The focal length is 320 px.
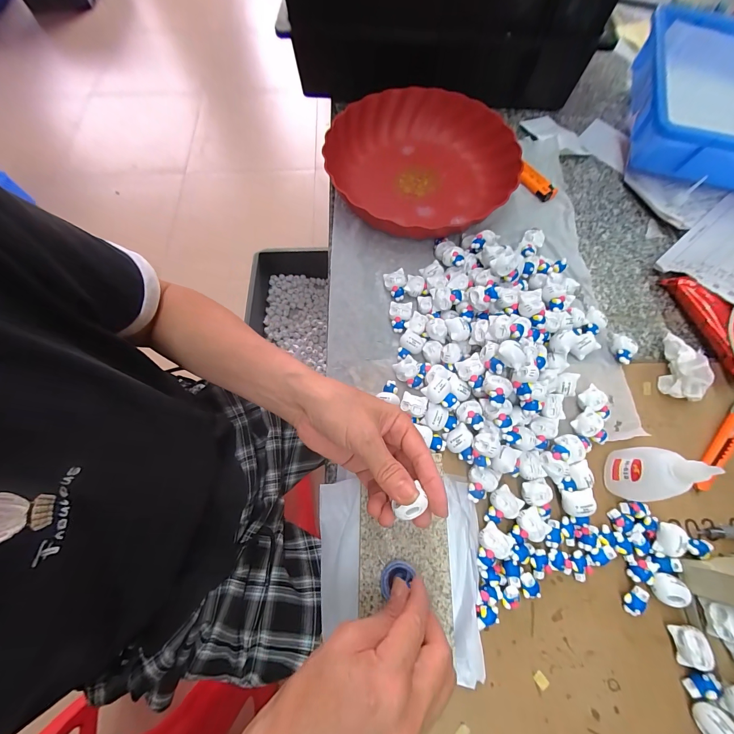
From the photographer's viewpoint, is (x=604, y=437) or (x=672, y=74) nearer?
(x=604, y=437)

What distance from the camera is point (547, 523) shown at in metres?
0.280

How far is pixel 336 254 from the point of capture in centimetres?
40.0

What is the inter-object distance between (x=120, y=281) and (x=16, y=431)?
140 millimetres

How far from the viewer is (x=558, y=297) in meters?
0.317

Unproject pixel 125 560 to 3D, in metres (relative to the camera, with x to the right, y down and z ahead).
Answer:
(-0.183, 0.146, 0.241)

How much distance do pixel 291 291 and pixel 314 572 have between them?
3.171 ft

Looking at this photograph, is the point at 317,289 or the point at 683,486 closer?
the point at 683,486

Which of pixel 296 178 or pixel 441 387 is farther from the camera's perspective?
pixel 296 178

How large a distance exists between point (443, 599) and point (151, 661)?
0.309 m

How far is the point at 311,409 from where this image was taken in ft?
0.781

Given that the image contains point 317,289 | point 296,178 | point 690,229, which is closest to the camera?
point 690,229

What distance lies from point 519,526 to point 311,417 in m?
0.203

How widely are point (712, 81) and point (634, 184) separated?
21.3cm

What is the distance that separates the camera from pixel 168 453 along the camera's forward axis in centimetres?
27.7

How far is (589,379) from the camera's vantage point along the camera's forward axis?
33.1 cm

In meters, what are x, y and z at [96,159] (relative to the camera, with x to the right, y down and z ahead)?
(-1.343, -1.033, 1.580)

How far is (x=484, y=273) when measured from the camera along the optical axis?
33.6 cm

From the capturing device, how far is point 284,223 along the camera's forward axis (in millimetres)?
1615

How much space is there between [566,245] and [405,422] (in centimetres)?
33.7

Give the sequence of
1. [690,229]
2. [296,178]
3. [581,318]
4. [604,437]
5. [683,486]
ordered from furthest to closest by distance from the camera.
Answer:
1. [296,178]
2. [690,229]
3. [581,318]
4. [604,437]
5. [683,486]

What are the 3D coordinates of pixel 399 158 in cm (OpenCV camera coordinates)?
(4.7, -30.3, 46.3)

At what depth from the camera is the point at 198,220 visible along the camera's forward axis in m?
1.640
